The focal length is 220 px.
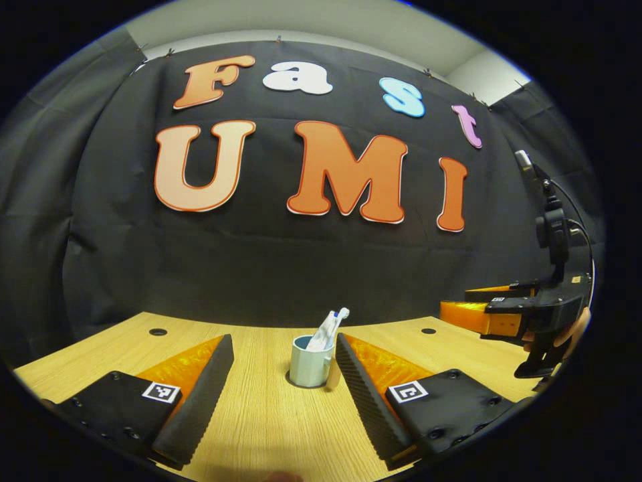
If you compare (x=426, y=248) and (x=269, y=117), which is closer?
(x=269, y=117)

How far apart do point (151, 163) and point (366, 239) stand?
28.66 inches

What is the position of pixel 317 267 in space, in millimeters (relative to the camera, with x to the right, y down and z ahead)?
(-8, 88, 625)

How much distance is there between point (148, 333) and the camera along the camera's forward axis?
0.402m

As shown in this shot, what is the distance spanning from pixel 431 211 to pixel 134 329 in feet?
3.431

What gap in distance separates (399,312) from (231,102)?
100.9 centimetres

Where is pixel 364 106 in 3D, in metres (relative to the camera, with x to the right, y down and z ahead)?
(0.172, -0.519, 0.594)

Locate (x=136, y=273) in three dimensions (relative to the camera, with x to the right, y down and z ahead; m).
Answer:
(-0.587, 0.118, 0.494)

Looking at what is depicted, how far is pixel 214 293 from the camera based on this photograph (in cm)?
56.7

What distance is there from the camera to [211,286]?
561 millimetres

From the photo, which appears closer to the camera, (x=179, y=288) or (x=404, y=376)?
(x=404, y=376)

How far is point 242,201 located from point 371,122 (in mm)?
516

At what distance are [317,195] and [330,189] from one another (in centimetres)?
4.4

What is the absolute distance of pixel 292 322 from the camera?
0.643 meters

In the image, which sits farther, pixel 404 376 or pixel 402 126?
pixel 402 126

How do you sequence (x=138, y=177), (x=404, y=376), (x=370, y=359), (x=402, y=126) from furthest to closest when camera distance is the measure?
(x=402, y=126)
(x=138, y=177)
(x=370, y=359)
(x=404, y=376)

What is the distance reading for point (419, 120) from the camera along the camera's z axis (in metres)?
0.634

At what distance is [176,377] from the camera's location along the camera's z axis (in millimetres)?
64

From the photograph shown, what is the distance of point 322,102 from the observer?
56.6cm

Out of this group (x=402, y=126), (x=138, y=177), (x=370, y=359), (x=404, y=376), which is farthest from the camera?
(x=402, y=126)

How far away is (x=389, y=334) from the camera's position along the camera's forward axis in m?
0.636

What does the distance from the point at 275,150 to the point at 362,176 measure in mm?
268

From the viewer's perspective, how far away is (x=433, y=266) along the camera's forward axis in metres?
0.716
